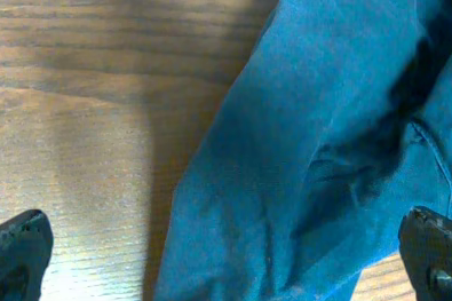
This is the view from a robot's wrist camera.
[INFO] hand lateral shift for the blue cloth at (405, 103) (m): 0.121 right
[INFO] forward reach from fingertips to the blue cloth at (405, 103) (m): 0.152
